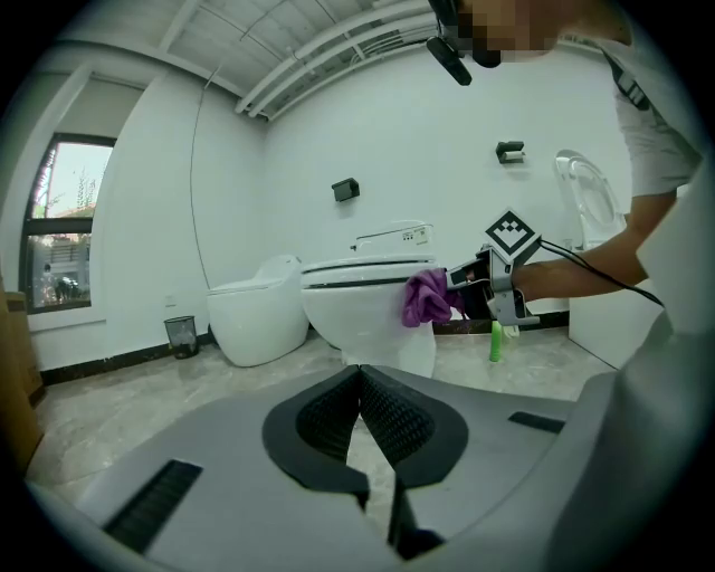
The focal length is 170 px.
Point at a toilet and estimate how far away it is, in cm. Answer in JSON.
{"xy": [257, 316], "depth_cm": 77.9}
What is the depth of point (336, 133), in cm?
120.0
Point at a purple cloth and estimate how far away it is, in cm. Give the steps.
Location: (428, 301)
Edge pixels: (404, 301), (456, 292)
Apparent span = sqrt((456 - 404)^2 + (301 - 292)^2) = 53 px
Real span ≈ 9.2 cm
Distance from the camera = focal length * real span / apparent span = 170 * 9.2 / 53 = 29.5 cm
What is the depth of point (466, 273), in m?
0.234
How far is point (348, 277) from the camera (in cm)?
26.7
